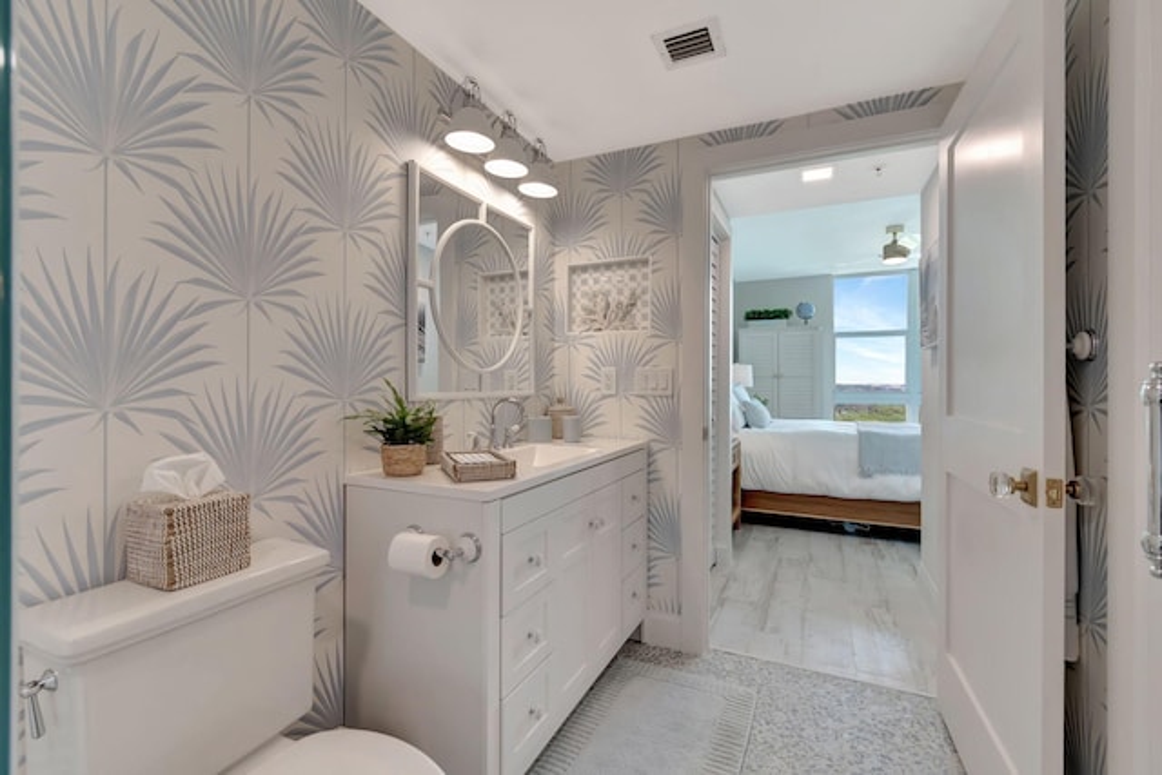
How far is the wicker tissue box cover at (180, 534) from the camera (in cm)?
92.3
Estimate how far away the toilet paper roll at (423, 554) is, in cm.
117.8
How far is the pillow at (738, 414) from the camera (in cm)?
427.3
